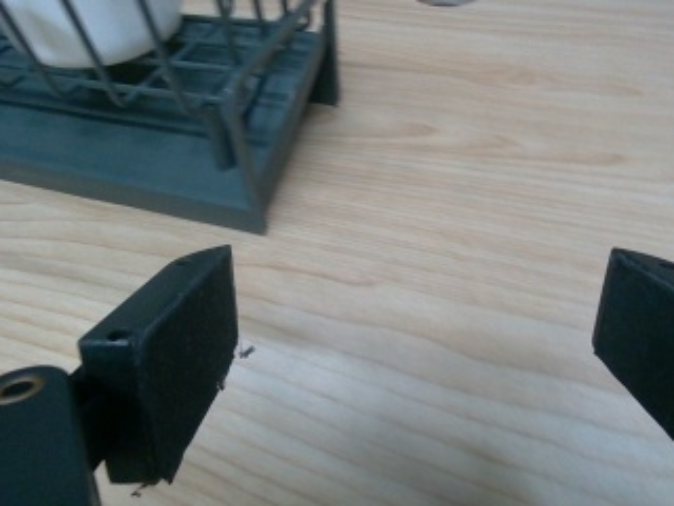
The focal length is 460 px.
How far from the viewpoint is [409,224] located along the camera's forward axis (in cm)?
18.0

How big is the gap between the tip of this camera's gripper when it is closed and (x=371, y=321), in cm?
4.6

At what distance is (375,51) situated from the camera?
27.0 centimetres

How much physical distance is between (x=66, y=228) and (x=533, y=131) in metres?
0.209

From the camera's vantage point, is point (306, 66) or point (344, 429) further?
point (306, 66)

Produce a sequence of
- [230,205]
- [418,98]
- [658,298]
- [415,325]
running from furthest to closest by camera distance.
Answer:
[418,98]
[230,205]
[415,325]
[658,298]

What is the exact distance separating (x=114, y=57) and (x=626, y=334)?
0.641 ft

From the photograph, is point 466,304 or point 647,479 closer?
point 647,479

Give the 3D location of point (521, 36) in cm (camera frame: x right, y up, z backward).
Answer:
(11.3, 13.3, -27.2)

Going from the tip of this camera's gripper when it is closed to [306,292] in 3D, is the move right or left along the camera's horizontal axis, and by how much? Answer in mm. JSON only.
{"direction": "left", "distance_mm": 27}

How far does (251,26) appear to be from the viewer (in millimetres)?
206

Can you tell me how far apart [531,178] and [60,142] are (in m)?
0.201

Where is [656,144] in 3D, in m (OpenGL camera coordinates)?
(0.146, 0.050, -0.198)

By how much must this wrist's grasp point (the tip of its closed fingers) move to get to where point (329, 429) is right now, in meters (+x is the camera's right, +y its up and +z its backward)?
(-0.019, -0.044, -0.021)

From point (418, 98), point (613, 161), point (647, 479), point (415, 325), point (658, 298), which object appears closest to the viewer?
point (658, 298)

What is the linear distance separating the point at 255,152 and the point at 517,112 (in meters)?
0.132

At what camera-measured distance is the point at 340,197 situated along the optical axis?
0.192 metres

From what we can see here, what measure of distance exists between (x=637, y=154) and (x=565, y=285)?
87 mm

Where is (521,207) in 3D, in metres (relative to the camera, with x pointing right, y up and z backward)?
(0.075, 0.018, -0.180)

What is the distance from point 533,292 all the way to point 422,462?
2.77 inches

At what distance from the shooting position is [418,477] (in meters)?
0.122

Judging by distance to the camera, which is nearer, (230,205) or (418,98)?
(230,205)

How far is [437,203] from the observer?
186 millimetres

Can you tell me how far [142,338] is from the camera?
6.4cm

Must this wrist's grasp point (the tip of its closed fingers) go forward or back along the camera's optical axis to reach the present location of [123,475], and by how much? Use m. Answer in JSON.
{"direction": "back", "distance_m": 0.043}

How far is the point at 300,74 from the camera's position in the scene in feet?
0.624

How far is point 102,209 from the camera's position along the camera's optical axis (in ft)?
0.647
